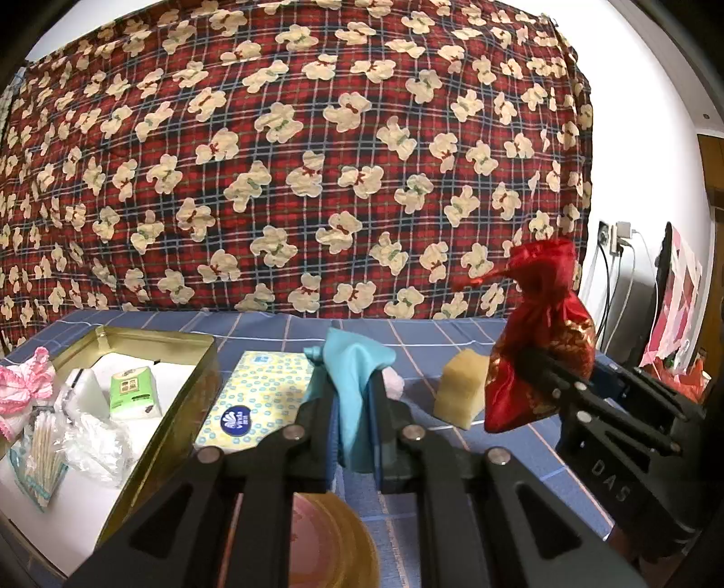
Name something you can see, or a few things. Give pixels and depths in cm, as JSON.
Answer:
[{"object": "blue checked bench", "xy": [452, 329], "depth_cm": 48.0}, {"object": "gold tin", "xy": [180, 398], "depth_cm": 17.5}, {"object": "light blue cloth", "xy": [357, 388], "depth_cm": 10.3}]

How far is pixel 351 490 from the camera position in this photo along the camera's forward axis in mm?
169

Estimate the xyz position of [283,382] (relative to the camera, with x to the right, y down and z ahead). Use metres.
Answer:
(-0.055, 0.057, 0.207)

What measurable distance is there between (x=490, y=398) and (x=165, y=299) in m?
0.53

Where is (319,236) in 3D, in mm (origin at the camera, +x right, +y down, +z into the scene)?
(-57, -119, 440)

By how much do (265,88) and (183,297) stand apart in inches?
15.40

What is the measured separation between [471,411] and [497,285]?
383 mm

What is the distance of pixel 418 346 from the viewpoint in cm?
41.8

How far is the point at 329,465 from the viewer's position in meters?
0.07

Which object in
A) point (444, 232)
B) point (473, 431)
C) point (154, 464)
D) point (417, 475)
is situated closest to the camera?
point (417, 475)

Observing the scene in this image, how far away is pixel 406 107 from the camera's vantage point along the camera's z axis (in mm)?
375

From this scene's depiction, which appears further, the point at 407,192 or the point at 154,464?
the point at 407,192

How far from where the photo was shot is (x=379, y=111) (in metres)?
0.37

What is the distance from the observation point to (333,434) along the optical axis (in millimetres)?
81

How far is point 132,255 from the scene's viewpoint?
377 mm

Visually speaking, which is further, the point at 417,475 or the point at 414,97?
the point at 414,97

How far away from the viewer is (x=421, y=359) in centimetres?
37.4

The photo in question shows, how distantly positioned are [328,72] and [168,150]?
29.7 cm
